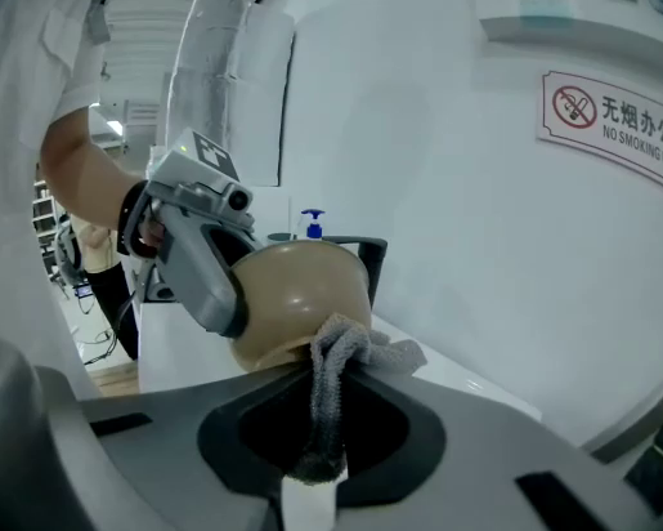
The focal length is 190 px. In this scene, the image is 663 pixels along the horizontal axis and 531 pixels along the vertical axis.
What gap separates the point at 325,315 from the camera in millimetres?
106

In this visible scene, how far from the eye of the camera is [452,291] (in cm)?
29.7

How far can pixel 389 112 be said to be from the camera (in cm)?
31.1

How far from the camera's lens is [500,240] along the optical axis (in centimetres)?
23.1

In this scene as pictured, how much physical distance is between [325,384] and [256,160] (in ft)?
2.194

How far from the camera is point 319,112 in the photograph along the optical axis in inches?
17.39

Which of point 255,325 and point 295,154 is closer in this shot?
point 255,325

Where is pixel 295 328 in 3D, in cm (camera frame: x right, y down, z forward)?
(-2.0, 3.5, 10.5)

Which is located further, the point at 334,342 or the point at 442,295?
the point at 442,295

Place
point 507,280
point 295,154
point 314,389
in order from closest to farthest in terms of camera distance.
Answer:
point 314,389 < point 507,280 < point 295,154

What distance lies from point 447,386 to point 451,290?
0.155 m

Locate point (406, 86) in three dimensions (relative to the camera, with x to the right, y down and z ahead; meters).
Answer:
(0.141, -0.333, 0.272)

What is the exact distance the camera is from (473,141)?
8.87 inches

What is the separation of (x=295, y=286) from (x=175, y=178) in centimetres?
13.3

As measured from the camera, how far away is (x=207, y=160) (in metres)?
0.141

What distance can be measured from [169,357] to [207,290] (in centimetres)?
33.5

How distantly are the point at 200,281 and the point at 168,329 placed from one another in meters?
0.380

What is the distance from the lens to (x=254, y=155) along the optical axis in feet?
1.819

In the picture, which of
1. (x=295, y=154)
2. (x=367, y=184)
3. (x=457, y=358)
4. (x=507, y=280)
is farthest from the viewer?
(x=295, y=154)

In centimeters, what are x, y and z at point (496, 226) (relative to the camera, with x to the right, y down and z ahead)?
(24.0, -5.6, 23.1)

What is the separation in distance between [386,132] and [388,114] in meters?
0.038

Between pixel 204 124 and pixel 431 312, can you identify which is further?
pixel 204 124

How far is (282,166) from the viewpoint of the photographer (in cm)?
60.8
